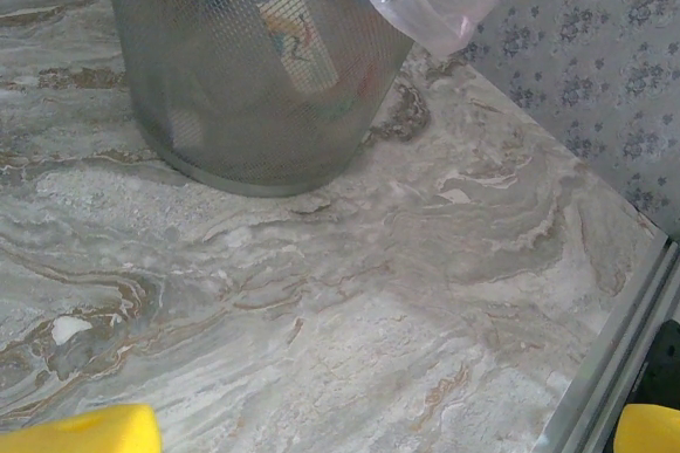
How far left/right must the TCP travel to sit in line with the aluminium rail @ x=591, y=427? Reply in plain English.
From here, 181 mm to the right.
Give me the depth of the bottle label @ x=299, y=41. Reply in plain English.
Roughly 285 mm.
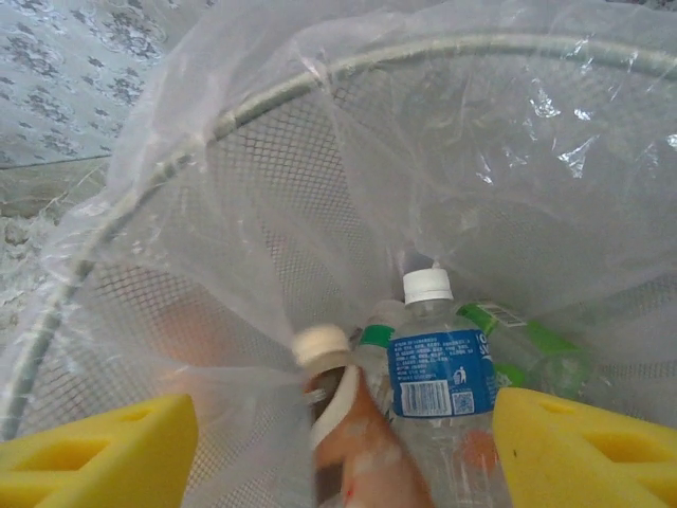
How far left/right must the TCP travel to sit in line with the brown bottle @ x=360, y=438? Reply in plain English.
From here, 9 mm to the right.
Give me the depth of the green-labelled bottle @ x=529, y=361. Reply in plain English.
Roughly 256 mm.
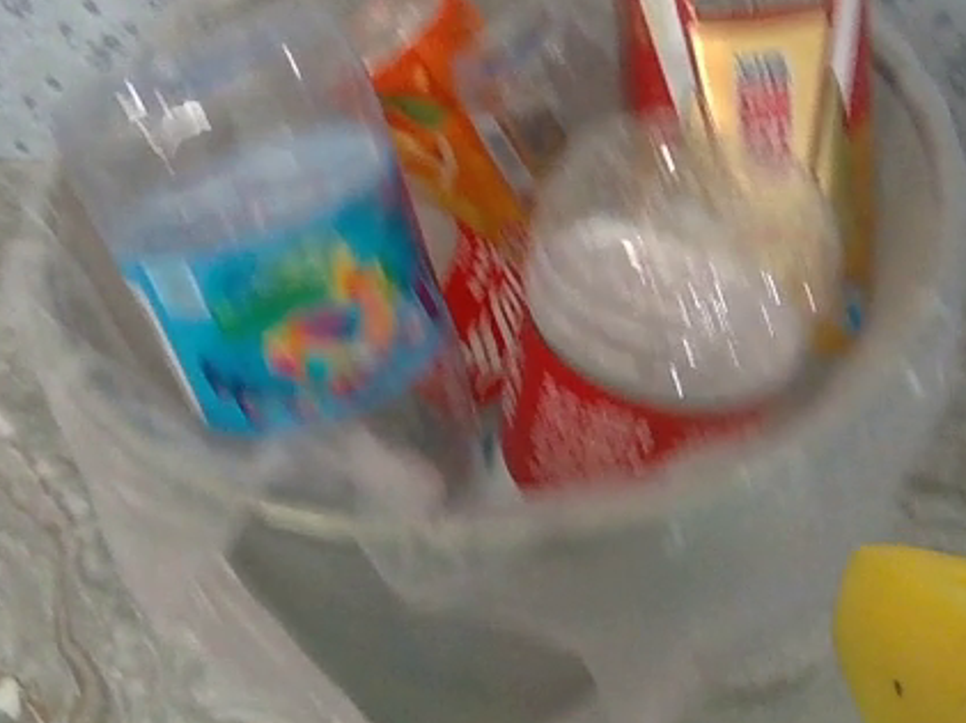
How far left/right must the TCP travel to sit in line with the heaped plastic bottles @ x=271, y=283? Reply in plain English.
From here, 25 mm to the left.
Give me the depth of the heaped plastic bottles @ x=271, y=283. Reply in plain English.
Roughly 189 mm.
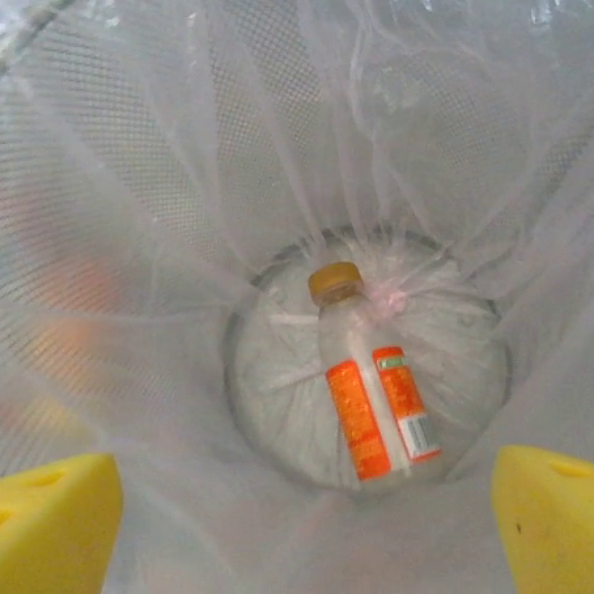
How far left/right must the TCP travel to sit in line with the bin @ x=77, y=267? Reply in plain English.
From here, 91 mm to the left.
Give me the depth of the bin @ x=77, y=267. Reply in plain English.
Roughly 208 mm.
